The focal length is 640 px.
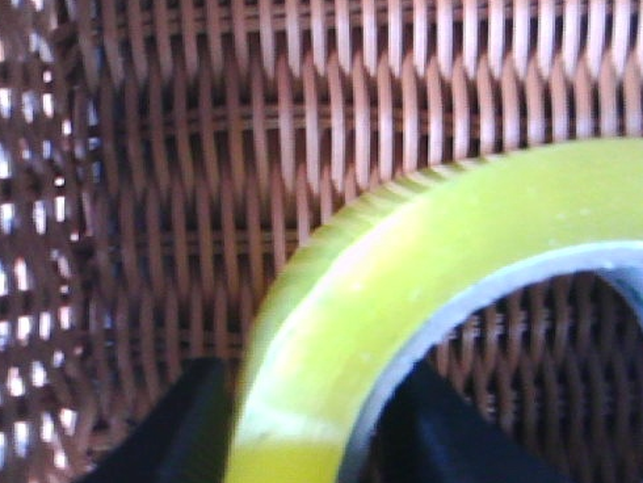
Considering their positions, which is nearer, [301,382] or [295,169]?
[301,382]

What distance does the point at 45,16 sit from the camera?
0.143 meters

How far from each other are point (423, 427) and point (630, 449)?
96 mm

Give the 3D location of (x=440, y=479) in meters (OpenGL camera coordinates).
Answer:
(0.014, -0.028, -0.078)

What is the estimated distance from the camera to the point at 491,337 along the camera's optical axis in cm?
15.4

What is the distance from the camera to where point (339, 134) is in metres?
0.148

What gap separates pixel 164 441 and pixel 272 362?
0.054 ft

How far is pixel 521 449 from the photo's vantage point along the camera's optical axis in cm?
7.8

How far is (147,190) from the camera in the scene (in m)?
0.149

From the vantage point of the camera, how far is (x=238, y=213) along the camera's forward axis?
0.150 m

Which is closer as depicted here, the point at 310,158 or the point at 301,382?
the point at 301,382

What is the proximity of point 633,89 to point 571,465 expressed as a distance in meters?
0.090

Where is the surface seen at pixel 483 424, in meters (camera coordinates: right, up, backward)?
(0.021, -0.023, -0.084)

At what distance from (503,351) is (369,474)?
4.3 centimetres

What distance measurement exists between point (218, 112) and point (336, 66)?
0.029 m

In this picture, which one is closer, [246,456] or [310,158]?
[246,456]

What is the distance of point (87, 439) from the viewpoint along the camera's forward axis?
6.09 inches

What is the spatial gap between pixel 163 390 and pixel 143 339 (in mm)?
13

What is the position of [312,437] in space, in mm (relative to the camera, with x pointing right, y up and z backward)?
(-1, -26, -85)

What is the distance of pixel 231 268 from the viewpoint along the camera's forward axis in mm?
150

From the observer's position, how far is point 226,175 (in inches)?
5.87
